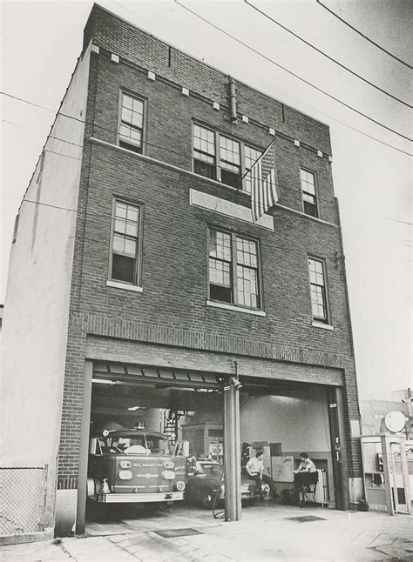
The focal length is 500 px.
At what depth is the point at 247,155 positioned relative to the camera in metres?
15.7

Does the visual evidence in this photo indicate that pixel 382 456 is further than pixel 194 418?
No

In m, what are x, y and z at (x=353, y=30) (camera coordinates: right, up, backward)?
(2.11, 3.61, -7.22)

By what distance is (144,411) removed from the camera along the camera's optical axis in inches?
672

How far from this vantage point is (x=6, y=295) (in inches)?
846

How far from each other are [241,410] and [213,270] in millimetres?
7106

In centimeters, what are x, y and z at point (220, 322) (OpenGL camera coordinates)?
(37, -107, -1304)

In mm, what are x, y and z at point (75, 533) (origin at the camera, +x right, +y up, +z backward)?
(-2511, -4847, -9641)

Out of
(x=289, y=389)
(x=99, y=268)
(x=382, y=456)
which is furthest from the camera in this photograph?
(x=289, y=389)

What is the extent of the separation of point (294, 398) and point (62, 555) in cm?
1007

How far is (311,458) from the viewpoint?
15.6m

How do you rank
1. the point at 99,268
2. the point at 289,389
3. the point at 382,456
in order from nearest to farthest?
the point at 99,268 → the point at 382,456 → the point at 289,389

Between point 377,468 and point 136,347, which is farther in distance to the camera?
point 377,468

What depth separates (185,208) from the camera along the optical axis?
43.8 feet

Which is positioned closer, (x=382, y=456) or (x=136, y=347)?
(x=136, y=347)

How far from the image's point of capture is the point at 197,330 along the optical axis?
12461mm

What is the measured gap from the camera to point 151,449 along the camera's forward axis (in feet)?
42.9

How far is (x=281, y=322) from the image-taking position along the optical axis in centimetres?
1440

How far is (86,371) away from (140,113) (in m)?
7.10

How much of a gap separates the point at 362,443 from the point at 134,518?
6.80 m

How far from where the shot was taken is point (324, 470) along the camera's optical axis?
14.9 m

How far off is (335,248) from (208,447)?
7.82 meters

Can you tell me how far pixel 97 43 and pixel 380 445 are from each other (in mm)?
13436
